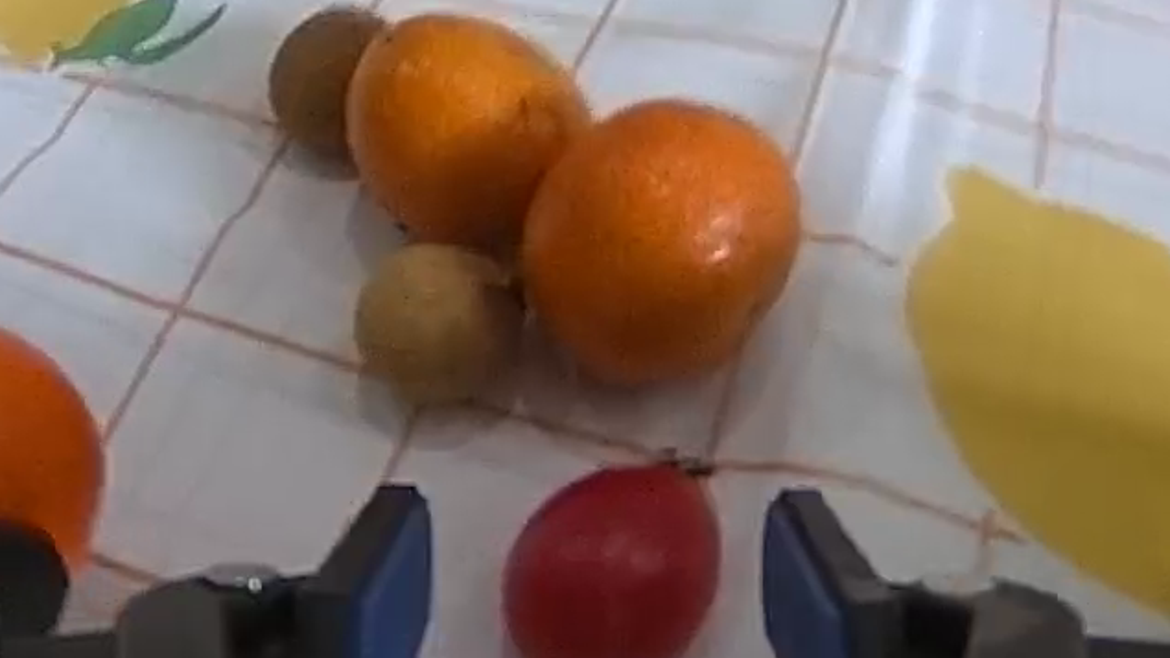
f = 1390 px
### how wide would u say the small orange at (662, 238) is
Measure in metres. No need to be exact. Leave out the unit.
0.04

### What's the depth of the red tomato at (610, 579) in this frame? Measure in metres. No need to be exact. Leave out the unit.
0.19

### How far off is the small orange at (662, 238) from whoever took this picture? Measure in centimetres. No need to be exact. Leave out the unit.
21

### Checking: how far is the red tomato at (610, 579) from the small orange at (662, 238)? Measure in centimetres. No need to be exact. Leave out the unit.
5

